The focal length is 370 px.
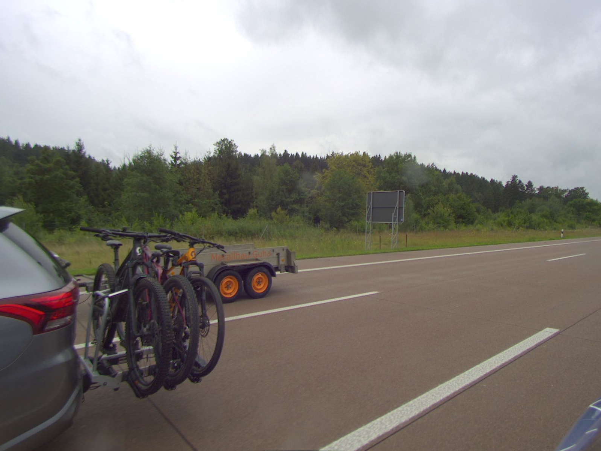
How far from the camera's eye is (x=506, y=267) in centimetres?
1269

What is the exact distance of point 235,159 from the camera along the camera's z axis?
6098 centimetres

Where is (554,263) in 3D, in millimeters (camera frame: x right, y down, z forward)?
(9406, 1358, 13776)

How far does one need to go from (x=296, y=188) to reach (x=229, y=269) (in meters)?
41.2

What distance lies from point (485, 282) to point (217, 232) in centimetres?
2397

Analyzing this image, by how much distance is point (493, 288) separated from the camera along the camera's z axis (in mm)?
8505

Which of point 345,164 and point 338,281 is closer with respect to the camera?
point 338,281

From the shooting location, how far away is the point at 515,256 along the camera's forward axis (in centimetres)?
1682

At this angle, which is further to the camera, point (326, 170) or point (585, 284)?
point (326, 170)

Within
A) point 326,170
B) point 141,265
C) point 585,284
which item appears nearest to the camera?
point 141,265

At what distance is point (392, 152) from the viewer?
6549cm

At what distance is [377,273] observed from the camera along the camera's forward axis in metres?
11.1

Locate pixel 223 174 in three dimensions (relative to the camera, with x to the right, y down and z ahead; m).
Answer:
(-12.09, -7.68, 58.84)

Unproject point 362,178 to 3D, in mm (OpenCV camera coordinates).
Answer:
(9702, -7029, 58062)

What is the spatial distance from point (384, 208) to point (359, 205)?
73.9 feet

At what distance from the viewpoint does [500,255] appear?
17.5 meters

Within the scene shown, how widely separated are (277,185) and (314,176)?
46.4ft

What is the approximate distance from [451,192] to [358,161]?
30.6 metres

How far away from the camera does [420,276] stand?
10497 mm

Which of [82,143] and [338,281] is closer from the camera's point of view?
[338,281]

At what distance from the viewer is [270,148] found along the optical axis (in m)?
57.0

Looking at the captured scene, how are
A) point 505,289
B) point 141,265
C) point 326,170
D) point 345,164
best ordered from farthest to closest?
point 326,170 > point 345,164 > point 505,289 > point 141,265

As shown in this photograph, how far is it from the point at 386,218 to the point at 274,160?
3411cm
